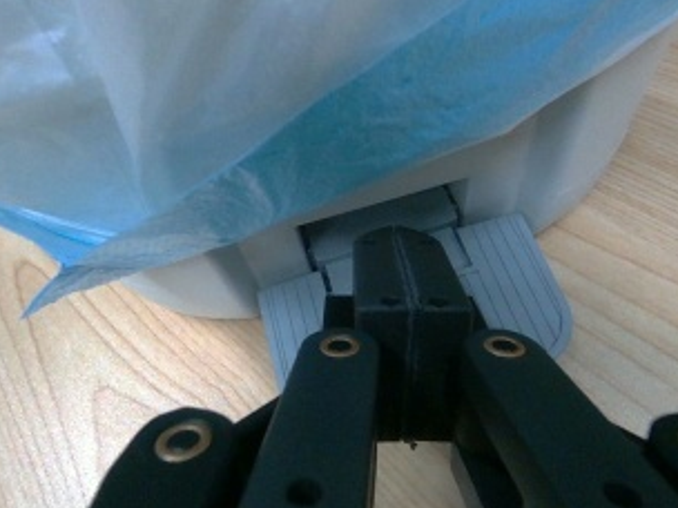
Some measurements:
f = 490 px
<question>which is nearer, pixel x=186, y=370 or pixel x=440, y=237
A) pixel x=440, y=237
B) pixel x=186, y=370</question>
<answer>A</answer>
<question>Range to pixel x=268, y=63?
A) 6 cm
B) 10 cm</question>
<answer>A</answer>
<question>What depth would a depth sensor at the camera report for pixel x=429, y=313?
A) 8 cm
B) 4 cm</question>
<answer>A</answer>
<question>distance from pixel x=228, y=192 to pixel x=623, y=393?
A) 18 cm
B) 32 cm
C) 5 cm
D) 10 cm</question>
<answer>D</answer>
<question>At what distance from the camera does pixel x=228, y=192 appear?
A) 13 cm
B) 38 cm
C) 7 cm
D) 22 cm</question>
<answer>C</answer>
